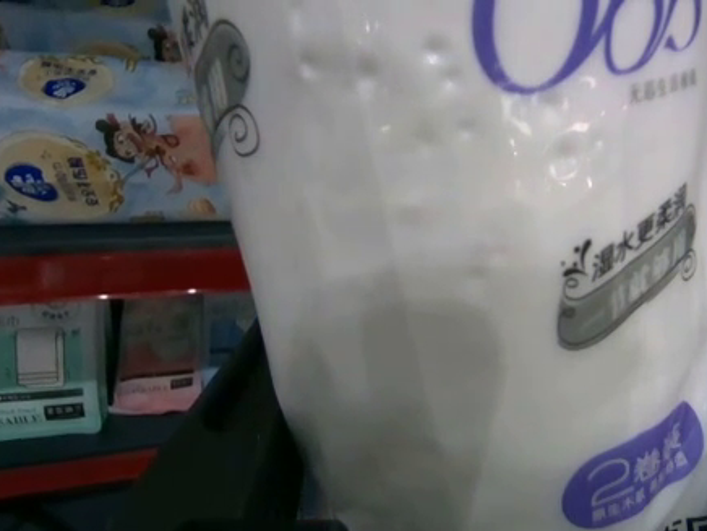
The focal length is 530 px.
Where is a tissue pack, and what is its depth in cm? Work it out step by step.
Pixel: (64, 138)
Opposite edges: (72, 56), (72, 221)
Span in the image = 221 − 56 = 165 px
Physical span ≈ 11.7 cm
Distance = focal length × physical span ÷ span in the image = 530 × 11.7 ÷ 165 = 37.6 cm
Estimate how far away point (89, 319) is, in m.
0.705
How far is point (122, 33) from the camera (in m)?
0.425
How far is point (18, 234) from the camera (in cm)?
39.6
